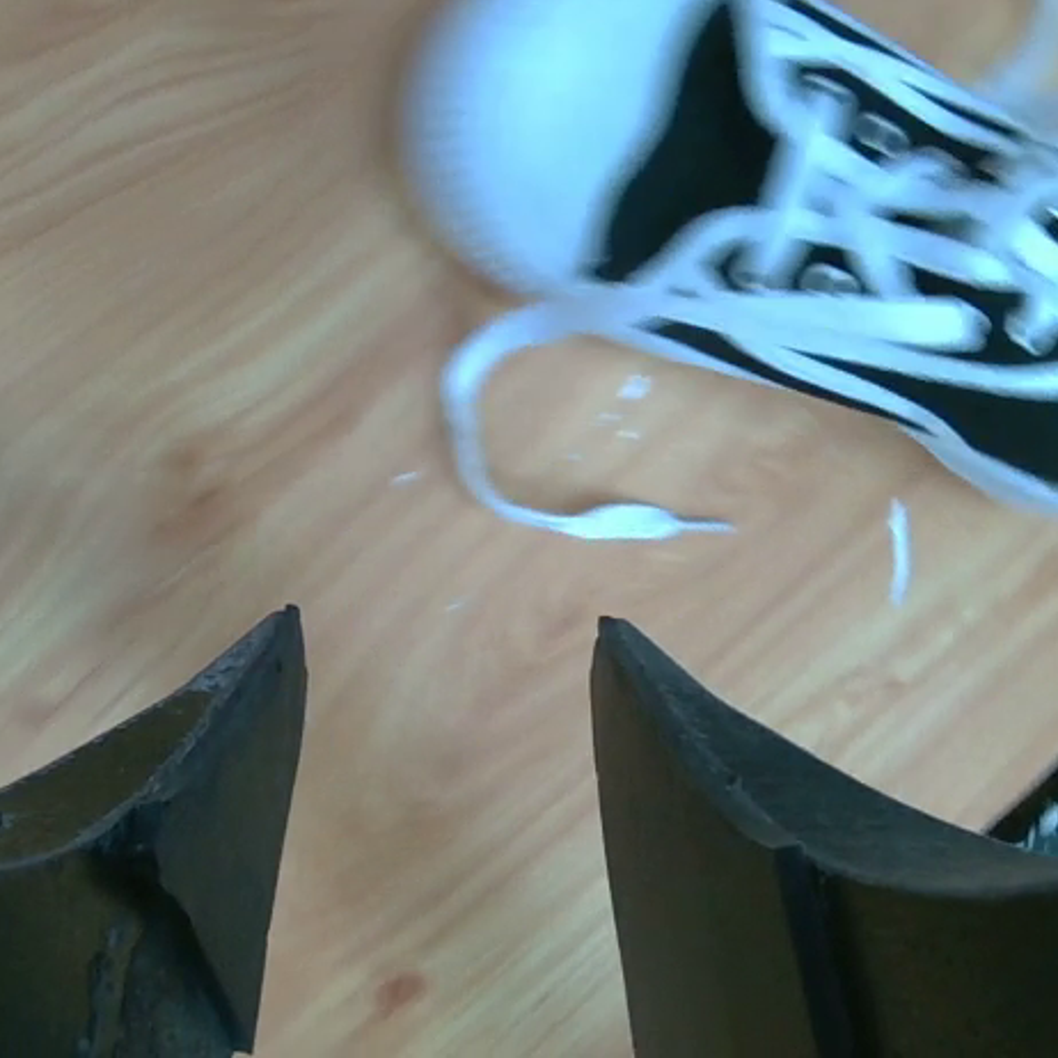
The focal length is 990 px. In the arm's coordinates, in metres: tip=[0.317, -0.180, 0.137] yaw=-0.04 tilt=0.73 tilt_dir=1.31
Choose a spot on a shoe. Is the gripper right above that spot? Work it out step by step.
Shoe: pixel (855, 232)
Spot straight below the gripper: (359, 500)
Gap right in the picture ≈ 0.103 m
Gap up in the picture ≈ 0.069 m
Picture right, in the arm's axes = (cos(yaw), sin(yaw)) = (cos(-0.04), sin(-0.04)) = (0.999, -0.040)
Picture up, in the arm's axes = (-sin(yaw), cos(yaw)) = (0.040, 0.999)
Move = gap right · picture right + gap up · picture up = 0.103 · (0.999, -0.040) + 0.069 · (0.040, 0.999) = (0.106, 0.065) m
Target = tip + move = (0.317, -0.180) + (0.106, 0.065) = (0.423, -0.115) m
Distance to move = √(0.106² + 0.065²) = 0.124 m
Lined up (within 0.02 m)? 0.124 ≥ 0.02, so no
